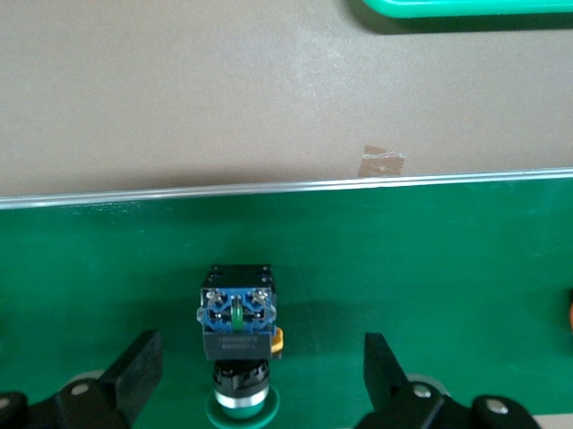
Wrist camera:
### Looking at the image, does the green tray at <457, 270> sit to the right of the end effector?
Yes.

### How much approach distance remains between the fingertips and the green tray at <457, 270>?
It's 1.0 in.

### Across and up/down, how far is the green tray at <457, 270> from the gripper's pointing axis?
Move the gripper 4.0 in to the right and 1.1 in up.

